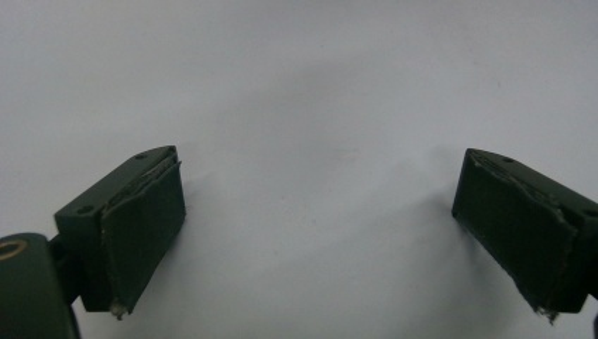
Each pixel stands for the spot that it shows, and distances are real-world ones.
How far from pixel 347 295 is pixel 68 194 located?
0.322 feet

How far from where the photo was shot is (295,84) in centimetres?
12.2

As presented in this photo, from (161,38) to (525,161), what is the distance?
0.154 metres

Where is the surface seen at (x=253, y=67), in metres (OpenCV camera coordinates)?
(-0.019, -0.042, 0.126)

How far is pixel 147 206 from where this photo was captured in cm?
7.3

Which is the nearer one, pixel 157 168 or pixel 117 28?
pixel 157 168

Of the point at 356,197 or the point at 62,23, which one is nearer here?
the point at 356,197

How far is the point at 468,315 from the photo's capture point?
88 millimetres

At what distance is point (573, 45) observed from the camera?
0.137m

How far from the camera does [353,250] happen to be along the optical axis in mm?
96

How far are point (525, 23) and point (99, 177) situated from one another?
7.63 inches

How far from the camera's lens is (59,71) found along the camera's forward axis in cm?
12.4

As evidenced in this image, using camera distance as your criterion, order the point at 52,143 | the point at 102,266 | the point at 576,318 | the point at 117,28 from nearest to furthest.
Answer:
the point at 102,266 → the point at 576,318 → the point at 52,143 → the point at 117,28

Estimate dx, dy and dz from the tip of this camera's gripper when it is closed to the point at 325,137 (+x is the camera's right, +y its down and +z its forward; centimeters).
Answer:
(0.0, -1.4, 0.0)

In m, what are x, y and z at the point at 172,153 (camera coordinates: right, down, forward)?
(-0.036, -0.005, 0.087)

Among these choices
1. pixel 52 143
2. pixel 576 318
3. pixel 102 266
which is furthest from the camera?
pixel 52 143

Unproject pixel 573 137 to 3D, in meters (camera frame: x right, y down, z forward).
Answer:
(0.104, -0.012, 0.116)

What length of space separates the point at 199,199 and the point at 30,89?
0.086 metres

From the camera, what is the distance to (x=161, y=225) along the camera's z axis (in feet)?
0.258

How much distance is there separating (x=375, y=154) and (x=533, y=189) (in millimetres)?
50

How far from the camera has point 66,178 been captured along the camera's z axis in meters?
0.105

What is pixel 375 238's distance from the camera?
0.320 feet

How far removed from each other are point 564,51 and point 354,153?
112 millimetres

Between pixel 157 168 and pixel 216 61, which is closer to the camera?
pixel 157 168

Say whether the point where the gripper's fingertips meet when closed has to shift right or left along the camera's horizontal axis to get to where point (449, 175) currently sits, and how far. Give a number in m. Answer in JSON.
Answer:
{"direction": "right", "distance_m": 0.043}

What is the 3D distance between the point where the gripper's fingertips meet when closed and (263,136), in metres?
0.027

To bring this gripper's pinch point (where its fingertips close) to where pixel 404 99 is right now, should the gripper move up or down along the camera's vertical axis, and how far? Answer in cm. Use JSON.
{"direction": "up", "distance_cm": 3.0}
